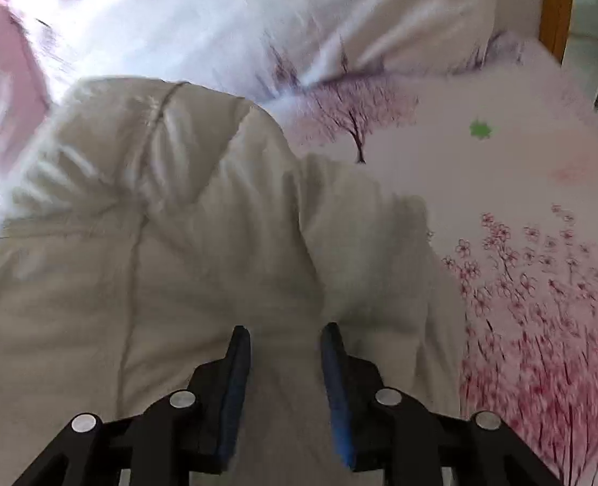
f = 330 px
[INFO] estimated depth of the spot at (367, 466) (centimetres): 6
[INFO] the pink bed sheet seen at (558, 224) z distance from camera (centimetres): 19
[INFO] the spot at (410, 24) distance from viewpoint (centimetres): 23
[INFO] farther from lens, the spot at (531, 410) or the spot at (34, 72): spot at (34, 72)
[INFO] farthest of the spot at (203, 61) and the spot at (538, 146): spot at (203, 61)
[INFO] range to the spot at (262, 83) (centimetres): 28
